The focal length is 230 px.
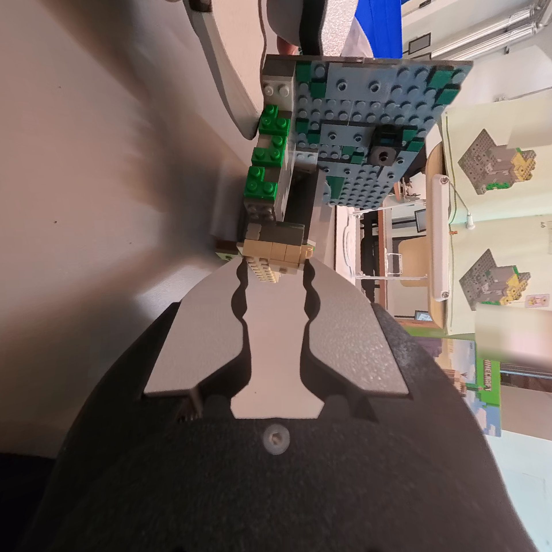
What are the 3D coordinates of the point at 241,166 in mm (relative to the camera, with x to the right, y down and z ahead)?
(-29, -92, 195)

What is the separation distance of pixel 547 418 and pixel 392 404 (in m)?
5.943

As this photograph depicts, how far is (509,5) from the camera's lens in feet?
11.196

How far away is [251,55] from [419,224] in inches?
114.95

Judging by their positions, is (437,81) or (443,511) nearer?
(443,511)

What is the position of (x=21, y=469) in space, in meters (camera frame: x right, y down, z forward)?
(-0.084, 0.064, 0.076)

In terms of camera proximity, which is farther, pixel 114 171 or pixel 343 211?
pixel 343 211

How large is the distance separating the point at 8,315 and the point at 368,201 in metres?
0.232

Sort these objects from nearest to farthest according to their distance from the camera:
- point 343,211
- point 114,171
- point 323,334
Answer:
point 323,334, point 114,171, point 343,211

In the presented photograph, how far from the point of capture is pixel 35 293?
0.086 m

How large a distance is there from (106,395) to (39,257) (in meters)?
0.064

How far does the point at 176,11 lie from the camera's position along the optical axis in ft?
0.469

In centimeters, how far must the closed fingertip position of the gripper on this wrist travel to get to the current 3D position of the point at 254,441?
10.5

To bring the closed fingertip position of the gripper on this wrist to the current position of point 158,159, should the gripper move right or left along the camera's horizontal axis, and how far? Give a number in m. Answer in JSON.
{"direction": "left", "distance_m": 0.066}

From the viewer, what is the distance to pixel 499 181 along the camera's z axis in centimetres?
36.7

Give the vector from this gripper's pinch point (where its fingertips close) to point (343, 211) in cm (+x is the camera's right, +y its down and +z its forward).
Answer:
(13.8, -12.4, 33.2)

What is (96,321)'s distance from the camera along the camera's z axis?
102 mm

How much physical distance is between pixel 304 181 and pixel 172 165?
0.306 feet

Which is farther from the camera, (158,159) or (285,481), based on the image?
(158,159)

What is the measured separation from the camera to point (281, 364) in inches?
9.64

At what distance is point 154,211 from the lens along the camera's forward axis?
0.127 metres

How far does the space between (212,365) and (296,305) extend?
0.717ft

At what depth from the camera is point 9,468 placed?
0.074m

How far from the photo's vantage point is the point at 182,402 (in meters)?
0.060

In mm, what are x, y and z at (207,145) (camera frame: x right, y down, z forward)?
(-48, -91, 162)

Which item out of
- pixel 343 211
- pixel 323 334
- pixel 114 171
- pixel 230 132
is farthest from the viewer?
pixel 343 211

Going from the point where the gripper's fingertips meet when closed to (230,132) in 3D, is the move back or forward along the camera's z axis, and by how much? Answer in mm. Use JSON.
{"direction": "forward", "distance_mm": 39}
